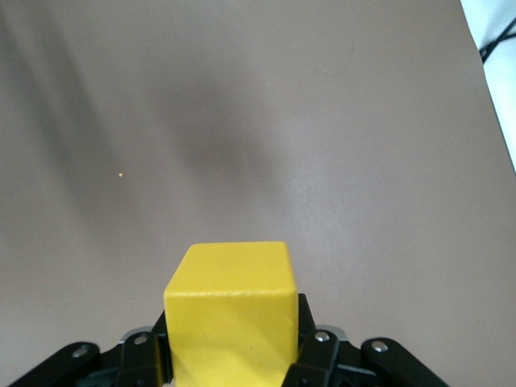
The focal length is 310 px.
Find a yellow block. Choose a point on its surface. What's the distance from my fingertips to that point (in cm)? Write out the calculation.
Where the fingertips would meet: at (239, 308), depth ≈ 16.4 cm
Yellow block: at (231, 292), depth ≈ 11.6 cm
Forward = object depth − fingertip depth = 11.6 − 16.4 = -4.8 cm
Right of the fingertips ≈ 0.0 cm
Down from the fingertips ≈ -2.4 cm
Straight-line distance = √(forward² + right² + down²) = √((-4.8)² + 0.0² + (-2.4)²) = 5.4 cm
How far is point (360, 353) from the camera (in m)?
0.108
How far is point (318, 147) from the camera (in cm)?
40.0
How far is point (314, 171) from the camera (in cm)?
40.3
